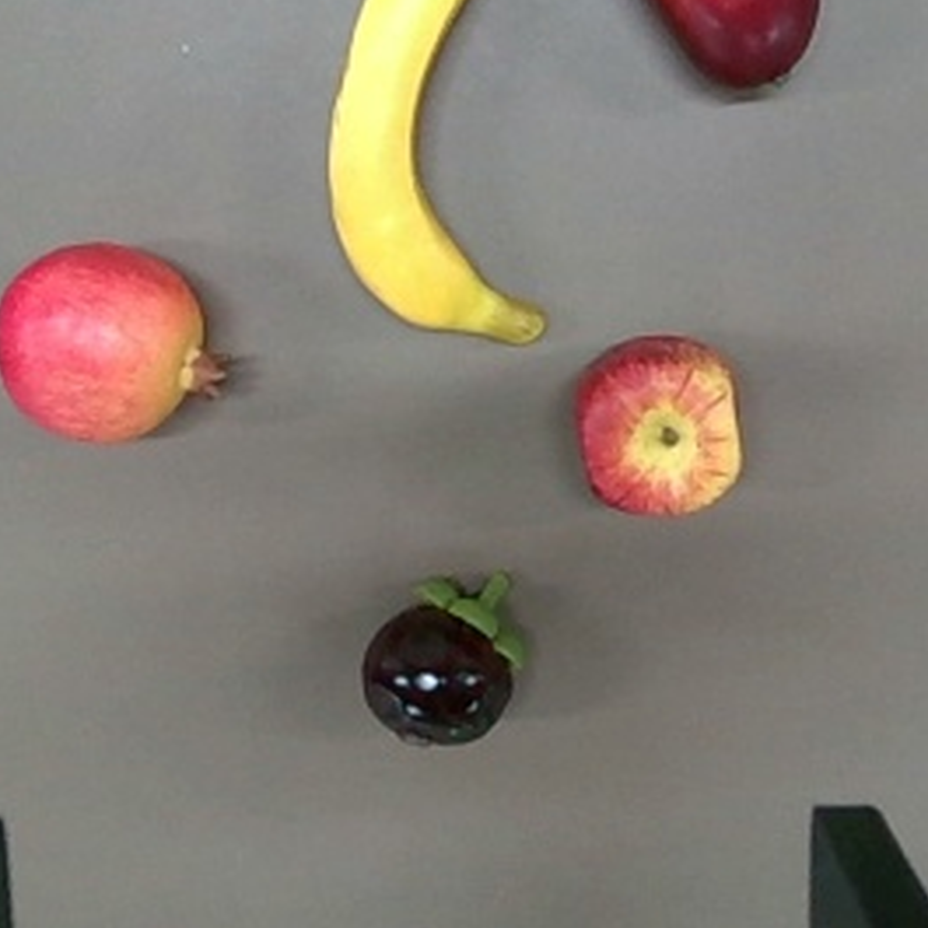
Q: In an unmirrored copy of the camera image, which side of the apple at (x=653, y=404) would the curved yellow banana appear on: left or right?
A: left
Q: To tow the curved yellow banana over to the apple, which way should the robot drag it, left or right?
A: right
